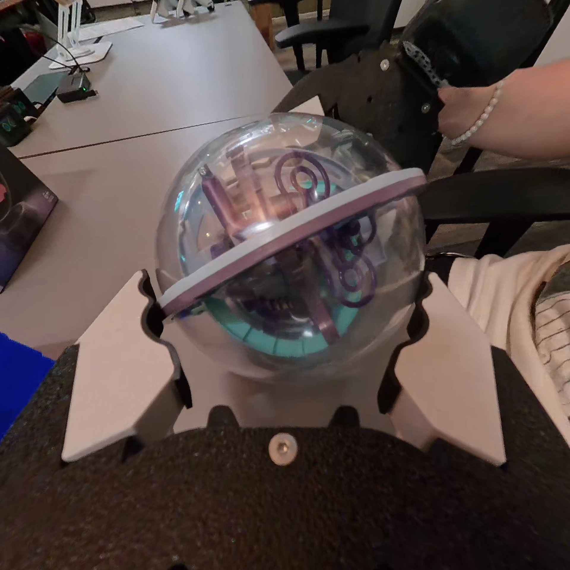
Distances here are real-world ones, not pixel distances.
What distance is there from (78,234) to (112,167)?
0.154m

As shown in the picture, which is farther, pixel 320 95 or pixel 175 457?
pixel 320 95

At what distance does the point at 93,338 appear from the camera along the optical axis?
0.265ft

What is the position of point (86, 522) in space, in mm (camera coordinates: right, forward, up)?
(-34, 41, -41)

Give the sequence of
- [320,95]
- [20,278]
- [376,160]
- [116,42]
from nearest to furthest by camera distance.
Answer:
[376,160]
[320,95]
[20,278]
[116,42]

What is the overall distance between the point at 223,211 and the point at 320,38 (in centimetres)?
79.4

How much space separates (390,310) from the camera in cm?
10.8

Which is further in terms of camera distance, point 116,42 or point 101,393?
point 116,42

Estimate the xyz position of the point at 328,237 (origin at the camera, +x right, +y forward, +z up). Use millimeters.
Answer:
(17, 94, 19)

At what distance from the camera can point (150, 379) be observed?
0.068m

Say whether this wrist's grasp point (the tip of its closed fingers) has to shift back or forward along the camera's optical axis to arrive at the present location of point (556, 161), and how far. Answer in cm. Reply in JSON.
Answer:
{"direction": "forward", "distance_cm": 101.3}

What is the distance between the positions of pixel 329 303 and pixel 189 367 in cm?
16.1

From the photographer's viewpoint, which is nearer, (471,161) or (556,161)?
(471,161)

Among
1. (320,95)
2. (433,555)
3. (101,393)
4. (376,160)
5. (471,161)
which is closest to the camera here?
(433,555)

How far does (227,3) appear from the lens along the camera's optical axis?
43.67 inches

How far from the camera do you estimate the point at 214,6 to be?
1.046 m

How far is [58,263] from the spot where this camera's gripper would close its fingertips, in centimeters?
30.3

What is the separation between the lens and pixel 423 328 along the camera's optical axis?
8.6cm

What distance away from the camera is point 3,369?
0.142 meters

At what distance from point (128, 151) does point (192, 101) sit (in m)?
0.208

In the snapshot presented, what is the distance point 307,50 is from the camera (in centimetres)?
285.2

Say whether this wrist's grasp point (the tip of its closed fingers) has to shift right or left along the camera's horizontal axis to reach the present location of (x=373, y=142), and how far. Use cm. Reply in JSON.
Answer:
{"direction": "right", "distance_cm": 4.3}

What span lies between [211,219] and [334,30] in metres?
0.794

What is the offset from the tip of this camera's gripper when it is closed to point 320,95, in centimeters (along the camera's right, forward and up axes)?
(2.5, 1.6, 11.9)

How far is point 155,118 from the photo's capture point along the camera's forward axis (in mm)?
492

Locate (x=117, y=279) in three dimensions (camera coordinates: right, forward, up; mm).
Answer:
(-187, 266, 6)

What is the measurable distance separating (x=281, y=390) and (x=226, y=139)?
0.174 meters
